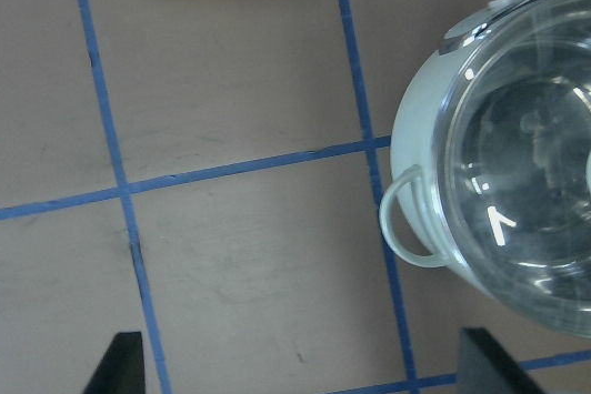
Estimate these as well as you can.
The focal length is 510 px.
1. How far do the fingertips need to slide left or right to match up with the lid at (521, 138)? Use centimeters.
21.4 cm right.
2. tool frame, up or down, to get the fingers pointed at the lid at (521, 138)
Up.
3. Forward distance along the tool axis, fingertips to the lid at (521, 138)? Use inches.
Approx. 11.2 in.
